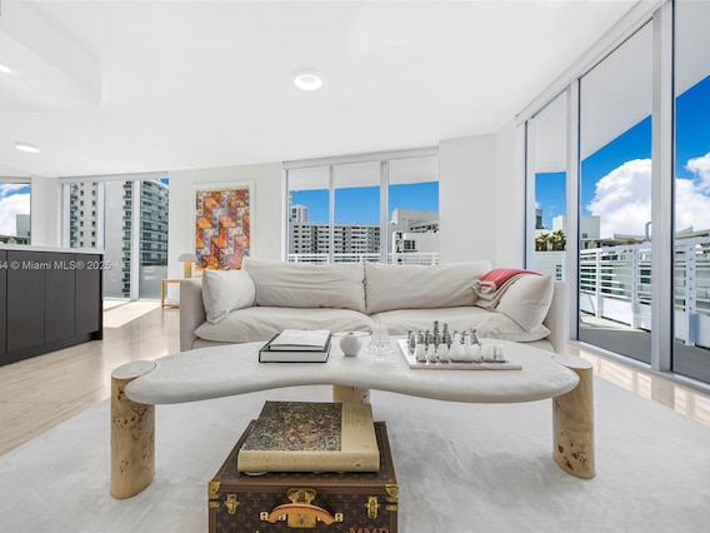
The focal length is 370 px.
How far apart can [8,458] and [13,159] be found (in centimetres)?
637

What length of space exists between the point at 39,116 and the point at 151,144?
1194 mm

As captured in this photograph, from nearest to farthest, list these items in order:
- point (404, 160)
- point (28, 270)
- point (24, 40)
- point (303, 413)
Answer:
point (303, 413) < point (24, 40) < point (28, 270) < point (404, 160)

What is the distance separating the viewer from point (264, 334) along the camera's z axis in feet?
7.06

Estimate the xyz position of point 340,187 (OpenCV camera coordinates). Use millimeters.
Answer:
(-229, -1258, 5826)

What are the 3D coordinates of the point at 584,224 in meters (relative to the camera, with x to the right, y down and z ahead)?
(2.06, -0.38, 3.33)

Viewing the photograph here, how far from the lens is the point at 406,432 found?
1.51 m

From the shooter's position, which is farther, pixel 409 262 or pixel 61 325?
pixel 409 262

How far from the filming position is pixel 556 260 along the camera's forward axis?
403 centimetres

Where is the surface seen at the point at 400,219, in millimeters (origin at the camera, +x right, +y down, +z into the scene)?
(683, -703, 5523)

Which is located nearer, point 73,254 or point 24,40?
point 24,40

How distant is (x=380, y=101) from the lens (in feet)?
12.5

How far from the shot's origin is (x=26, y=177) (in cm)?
649

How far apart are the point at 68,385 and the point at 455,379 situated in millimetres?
2271

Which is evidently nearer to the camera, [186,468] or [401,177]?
[186,468]

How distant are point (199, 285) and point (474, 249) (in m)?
3.64

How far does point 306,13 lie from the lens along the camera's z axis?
250 centimetres

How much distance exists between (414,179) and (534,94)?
209 cm

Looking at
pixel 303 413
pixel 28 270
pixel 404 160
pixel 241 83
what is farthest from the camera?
pixel 404 160

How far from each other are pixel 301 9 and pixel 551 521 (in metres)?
2.95

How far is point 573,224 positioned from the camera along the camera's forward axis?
333 cm

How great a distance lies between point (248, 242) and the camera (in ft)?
19.9

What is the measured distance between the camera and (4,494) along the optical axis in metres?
1.09
